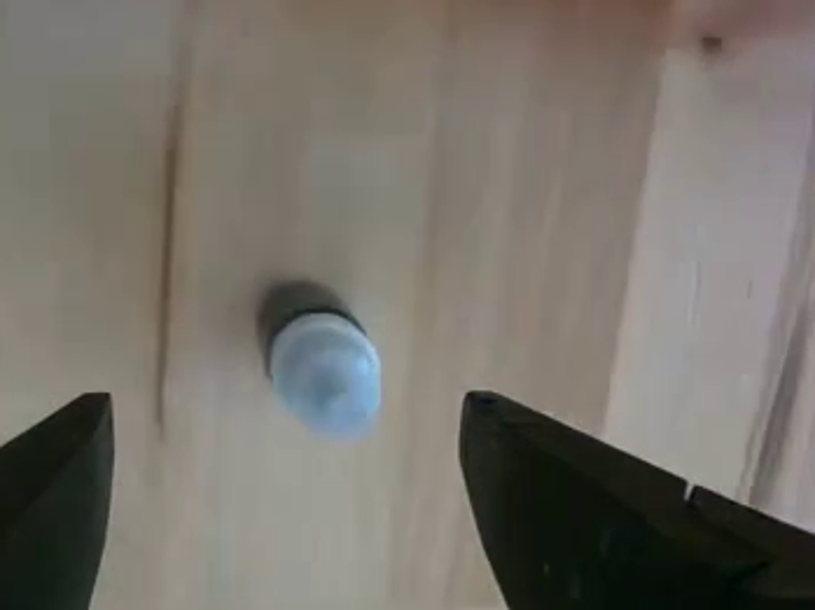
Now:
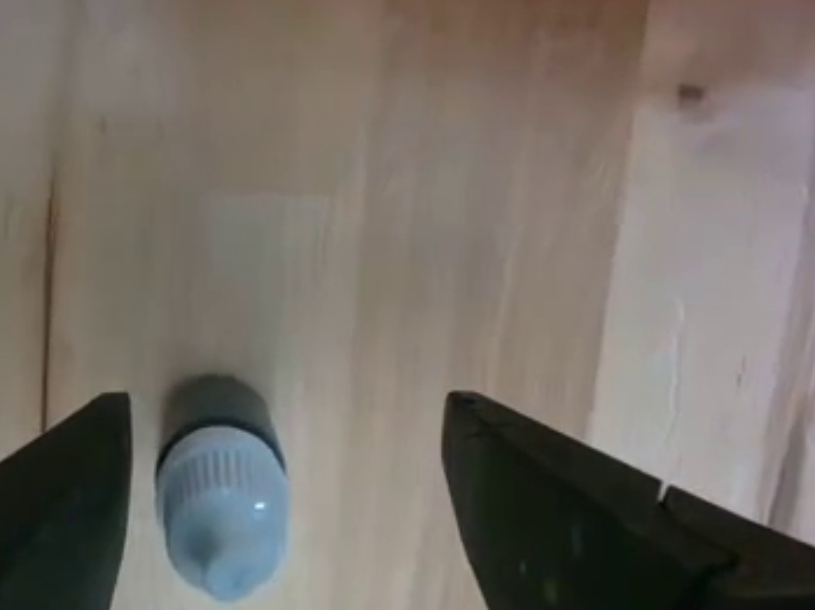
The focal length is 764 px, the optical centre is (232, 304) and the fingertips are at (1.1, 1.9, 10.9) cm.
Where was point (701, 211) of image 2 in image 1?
[719, 146]
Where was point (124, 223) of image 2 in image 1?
[233, 156]
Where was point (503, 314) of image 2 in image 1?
[549, 232]
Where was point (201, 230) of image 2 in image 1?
[298, 161]
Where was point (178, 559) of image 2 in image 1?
[294, 401]
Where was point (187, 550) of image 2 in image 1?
[304, 392]
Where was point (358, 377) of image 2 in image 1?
[428, 282]
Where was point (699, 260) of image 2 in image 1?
[716, 188]
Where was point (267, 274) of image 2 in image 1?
[353, 197]
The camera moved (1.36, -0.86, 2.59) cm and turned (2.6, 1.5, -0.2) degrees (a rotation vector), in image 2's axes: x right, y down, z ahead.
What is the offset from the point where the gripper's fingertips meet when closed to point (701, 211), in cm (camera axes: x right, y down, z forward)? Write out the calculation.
Match in image 1: (719, 146)
Lens distortion: small, but the shift is too small to rely on once the turn is undone
Depth by eye ≈ 12.8 cm
Right of the camera = (x - centre x) · depth / focal length = (701 - 232) · 12.8 / 764 = 7.9 cm
Down from the camera = (y - centre y) · depth / focal length = (211 - 304) · 12.8 / 764 = -1.6 cm
From the fingertips = (right, down, depth) - fingertips = (7.9, -1.6, 12.8) - (1.1, 1.9, 10.9) = (6.8, -3.5, 1.9) cm
Between the fingers? no
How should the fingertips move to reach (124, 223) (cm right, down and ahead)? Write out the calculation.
Match in image 1: (233, 156)
Lens distortion: small
Without the rotation = (233, 156) rotated by (-2.6, -1.5, 0.2) degrees = (214, 192)
Shift in x = 214 - 124 = 90 px
Pixels from centre = 214 - 232 = -18 px
Depth = (focal length · move right - pixels from centre · move ahead) / shift = (764 · 1.36 - (-18) · 2.59) / 90 = (1039.04 - (-46.62)) / 90 = 1085.66 / 90 = 12.1 cm
Right of the camera = (x - centre x) · depth / focal length = (124 - 232) · 12.1 / 764 = -1.7 cm
Down from the camera = (y - centre y) · depth / focal length = (223 - 304) · 12.1 / 764 = -1.3 cm
From the fingertips = (right, down, depth) - fingertips = (-1.7, -1.3, 12.1) - (1.1, 1.9, 10.9) = (-2.8, -3.2, 1.2) cm
Between the fingers? no
